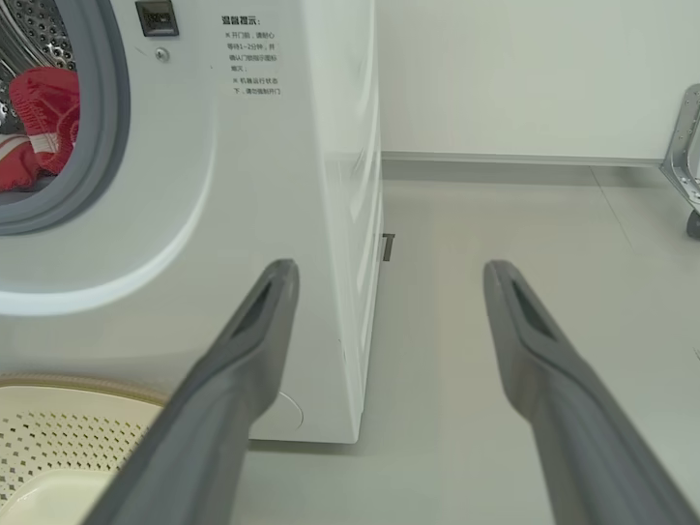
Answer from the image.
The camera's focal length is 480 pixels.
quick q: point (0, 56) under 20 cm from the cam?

No

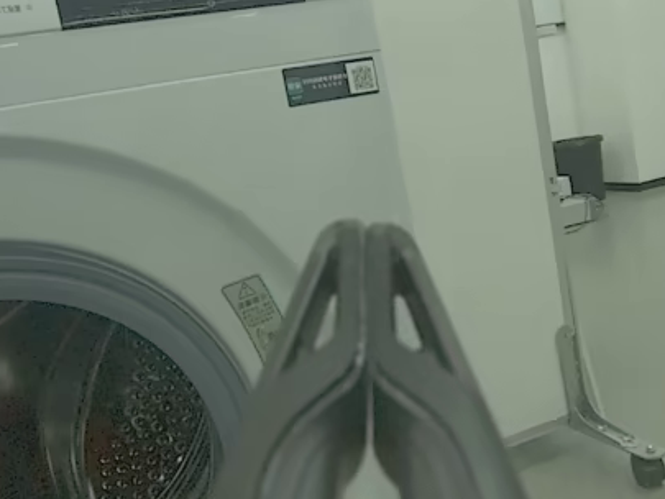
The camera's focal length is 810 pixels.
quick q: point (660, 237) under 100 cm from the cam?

No

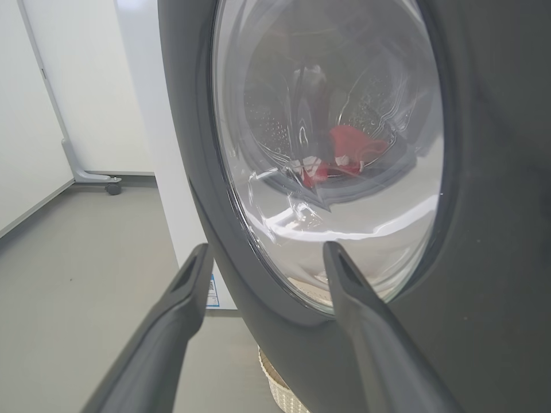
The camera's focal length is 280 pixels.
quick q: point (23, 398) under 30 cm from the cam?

No

